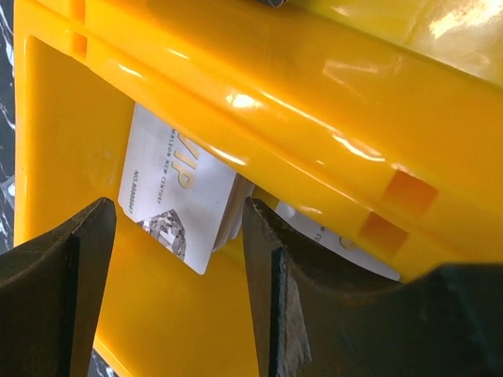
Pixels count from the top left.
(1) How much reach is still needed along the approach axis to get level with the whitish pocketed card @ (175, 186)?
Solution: roughly 2.0 cm
